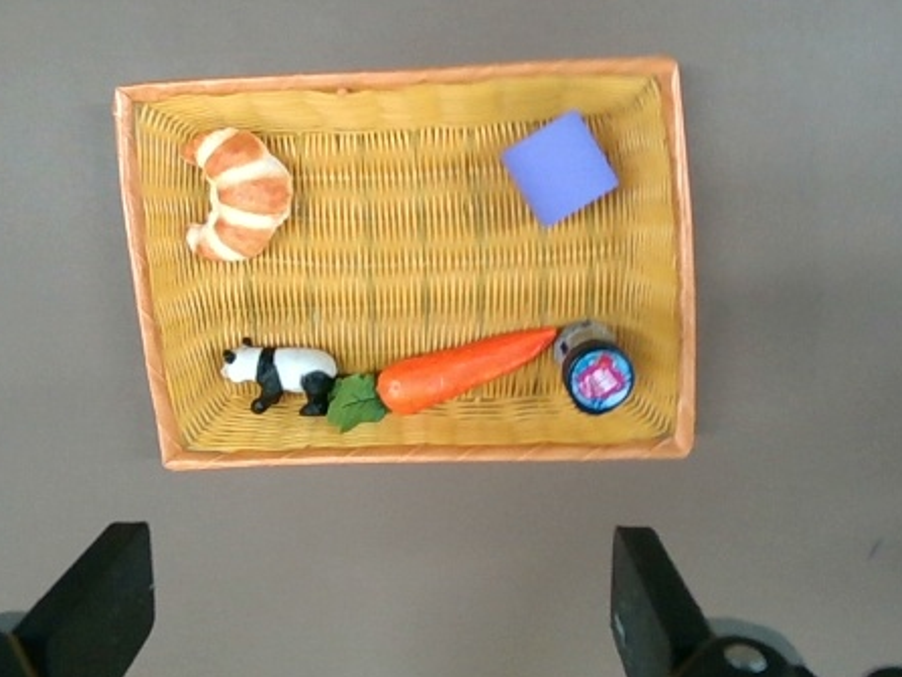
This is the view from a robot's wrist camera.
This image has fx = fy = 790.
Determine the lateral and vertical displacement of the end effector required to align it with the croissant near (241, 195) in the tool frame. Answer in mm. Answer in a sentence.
The sideways and vertical offset from the gripper's axis to the croissant near (241, 195) is 128 millimeters left and 86 millimeters up.
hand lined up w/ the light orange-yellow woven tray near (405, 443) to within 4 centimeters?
Nope
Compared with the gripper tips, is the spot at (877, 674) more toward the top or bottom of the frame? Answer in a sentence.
The spot at (877, 674) is closer to the bottom edge than the gripper tips.
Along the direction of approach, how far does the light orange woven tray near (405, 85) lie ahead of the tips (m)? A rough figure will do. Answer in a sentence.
Counting only the direction the gripper points, the light orange woven tray near (405, 85) is ahead of the jaw tips by 0.40 meters.
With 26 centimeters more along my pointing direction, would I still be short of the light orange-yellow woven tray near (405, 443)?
Yep
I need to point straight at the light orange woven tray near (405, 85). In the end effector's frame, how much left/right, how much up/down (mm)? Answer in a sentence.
Aligning the claw with the light orange woven tray near (405, 85) in the gripper's own frame takes 8 millimeters left and 162 millimeters up.
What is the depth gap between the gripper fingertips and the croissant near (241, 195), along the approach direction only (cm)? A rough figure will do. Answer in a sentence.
The gripper's remaining advance to be level with the croissant near (241, 195) is 41 centimeters.
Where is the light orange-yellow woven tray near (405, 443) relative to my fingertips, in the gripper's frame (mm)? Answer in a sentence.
In the end effector's own frame, reaching the light orange-yellow woven tray near (405, 443) takes a move of 10 millimeters left, 101 millimeters down and 422 millimeters forward.
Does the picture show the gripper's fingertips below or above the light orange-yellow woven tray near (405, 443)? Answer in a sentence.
In the picture, the gripper's fingertips are below the light orange-yellow woven tray near (405, 443).
